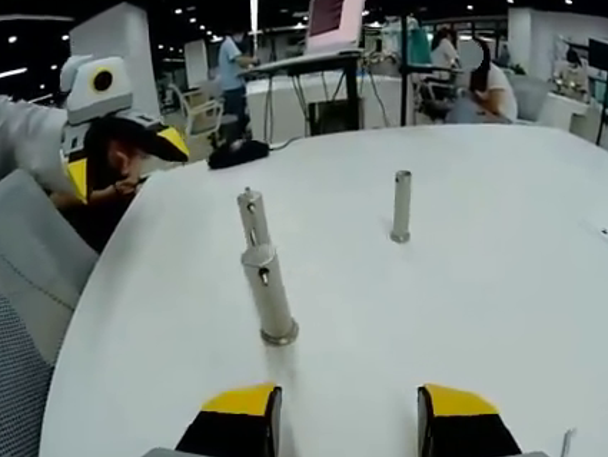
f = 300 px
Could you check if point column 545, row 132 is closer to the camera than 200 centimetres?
Yes
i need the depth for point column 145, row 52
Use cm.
376.4 centimetres
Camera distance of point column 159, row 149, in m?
0.268 metres
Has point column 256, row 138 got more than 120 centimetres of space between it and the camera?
Yes
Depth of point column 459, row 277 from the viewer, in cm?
21.1 centimetres
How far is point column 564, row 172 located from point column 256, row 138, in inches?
74.2 inches
